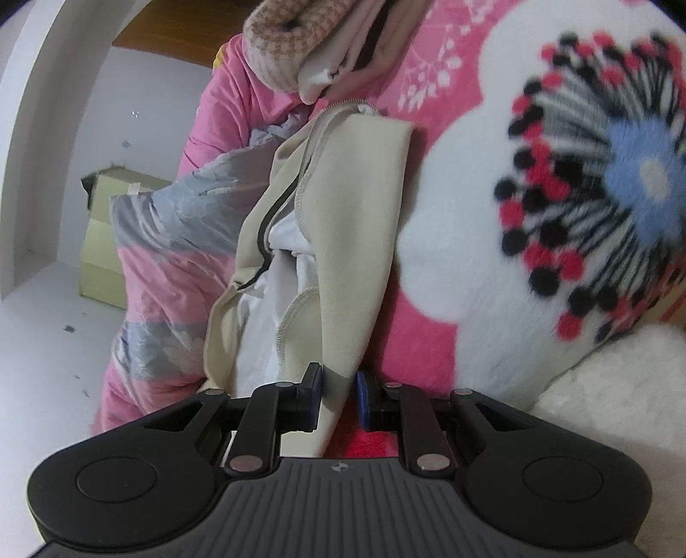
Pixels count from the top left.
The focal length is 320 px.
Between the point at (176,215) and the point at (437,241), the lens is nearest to the point at (437,241).
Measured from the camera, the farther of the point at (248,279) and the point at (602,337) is the point at (248,279).
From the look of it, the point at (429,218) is 14.3 cm from the camera.
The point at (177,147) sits 209.4 cm from the camera.
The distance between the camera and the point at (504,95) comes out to 10.8 cm.
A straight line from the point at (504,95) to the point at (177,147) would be 263.4 cm long.
